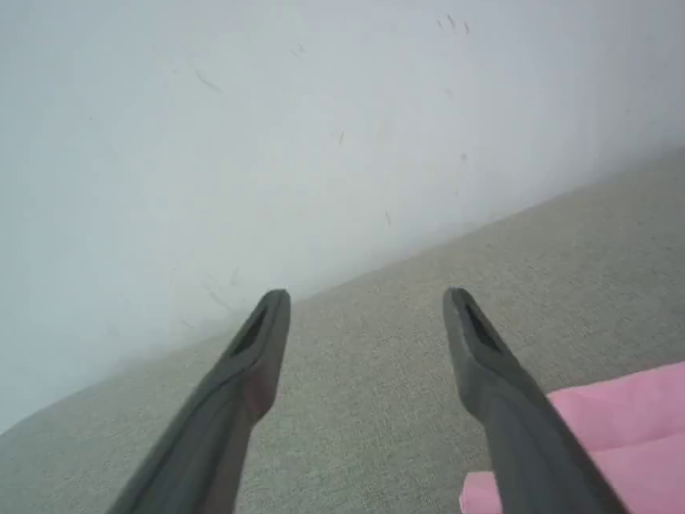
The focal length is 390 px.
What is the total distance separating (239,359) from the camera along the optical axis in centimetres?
8.3

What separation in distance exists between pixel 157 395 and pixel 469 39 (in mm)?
506

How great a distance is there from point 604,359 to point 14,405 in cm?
73.5

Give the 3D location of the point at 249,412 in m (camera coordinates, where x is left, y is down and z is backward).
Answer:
(0.018, 0.031, -0.080)

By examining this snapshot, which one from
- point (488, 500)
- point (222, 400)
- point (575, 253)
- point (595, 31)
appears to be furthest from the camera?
point (595, 31)

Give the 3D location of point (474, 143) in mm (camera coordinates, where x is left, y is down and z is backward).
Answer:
(-181, -156, -515)

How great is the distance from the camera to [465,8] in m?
0.416

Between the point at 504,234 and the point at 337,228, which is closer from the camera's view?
the point at 504,234

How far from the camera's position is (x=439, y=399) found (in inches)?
10.38

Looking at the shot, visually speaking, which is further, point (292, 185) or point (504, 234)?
point (292, 185)

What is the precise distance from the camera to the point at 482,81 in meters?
0.469

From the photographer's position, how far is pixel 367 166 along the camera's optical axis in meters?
0.502

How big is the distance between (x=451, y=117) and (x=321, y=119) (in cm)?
16.9

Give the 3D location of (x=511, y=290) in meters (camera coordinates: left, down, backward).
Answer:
(-0.147, 0.029, -0.328)

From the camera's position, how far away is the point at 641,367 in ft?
0.748

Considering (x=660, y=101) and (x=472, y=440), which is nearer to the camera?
(x=472, y=440)

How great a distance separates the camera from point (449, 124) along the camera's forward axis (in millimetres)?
493

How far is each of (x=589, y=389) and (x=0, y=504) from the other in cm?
46.9

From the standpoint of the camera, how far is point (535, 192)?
580 mm

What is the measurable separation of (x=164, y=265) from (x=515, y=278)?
1.387 feet

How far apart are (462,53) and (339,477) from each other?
45.4cm

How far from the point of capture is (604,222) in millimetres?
355

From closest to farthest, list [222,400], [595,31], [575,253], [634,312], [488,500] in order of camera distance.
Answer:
[222,400] < [488,500] < [634,312] < [575,253] < [595,31]
